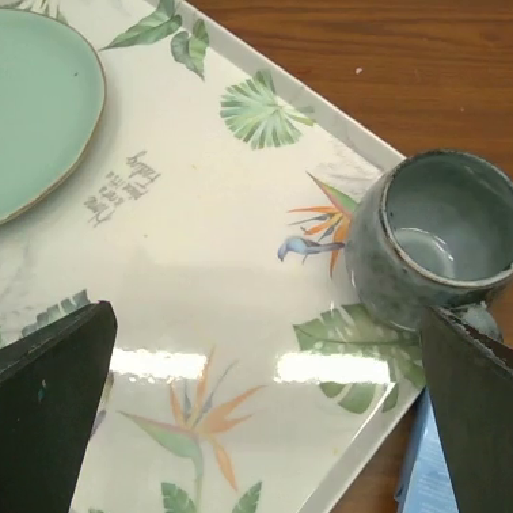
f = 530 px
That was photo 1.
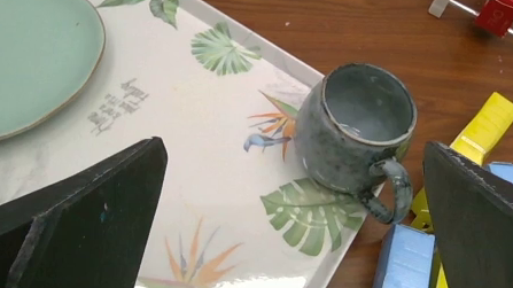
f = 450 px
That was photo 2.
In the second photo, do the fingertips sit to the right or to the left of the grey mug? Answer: left
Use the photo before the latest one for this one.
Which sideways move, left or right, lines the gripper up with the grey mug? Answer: right
